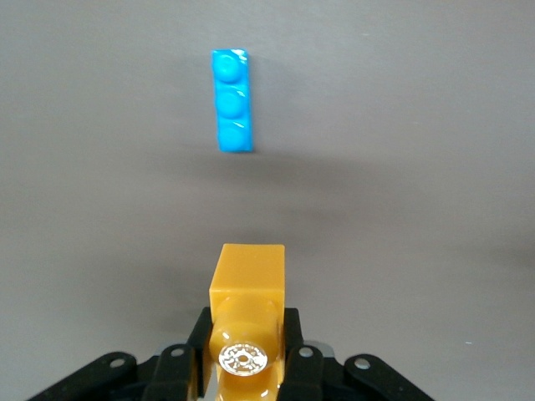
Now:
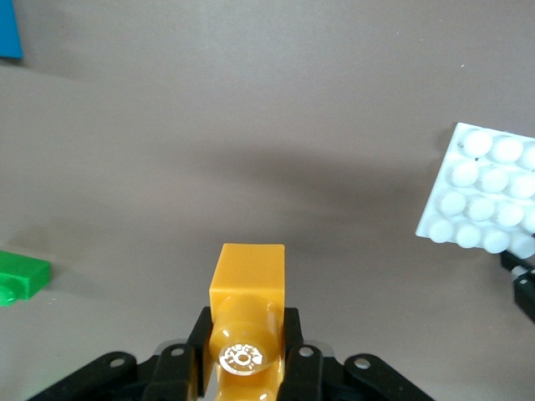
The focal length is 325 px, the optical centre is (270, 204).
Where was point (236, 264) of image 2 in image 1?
moved
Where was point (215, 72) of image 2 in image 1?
[419, 140]
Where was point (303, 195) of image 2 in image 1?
[487, 238]
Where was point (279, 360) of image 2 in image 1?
moved
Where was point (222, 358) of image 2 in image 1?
moved
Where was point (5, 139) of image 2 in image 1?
[224, 210]
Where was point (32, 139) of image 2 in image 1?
[248, 208]
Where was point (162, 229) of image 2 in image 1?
[356, 277]
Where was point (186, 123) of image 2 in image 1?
[389, 185]
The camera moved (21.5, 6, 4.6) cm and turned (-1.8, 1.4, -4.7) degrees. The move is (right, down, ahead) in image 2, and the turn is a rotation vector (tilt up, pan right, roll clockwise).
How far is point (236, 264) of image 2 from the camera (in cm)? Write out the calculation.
In image 1: it moved, so can't triangulate
Depth ≈ 15.1 cm
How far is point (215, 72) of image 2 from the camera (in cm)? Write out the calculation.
In image 1: (419, 140)
Lens distortion: small
Without the rotation = (419, 140) rotated by (1.8, -1.4, 4.7) degrees = (415, 142)
Disparity in x = 415 − 215 = 200 px
Pixels from centre = 415 − 270 = 145 px
Depth = (focal length × move right − pixels from centre × move ahead) ÷ disparity = (325 × 21.5 − 145 × 4.6) ÷ 200 = (6987.5 − 667) ÷ 200 = 6320.5 ÷ 200 = 31.6 cm
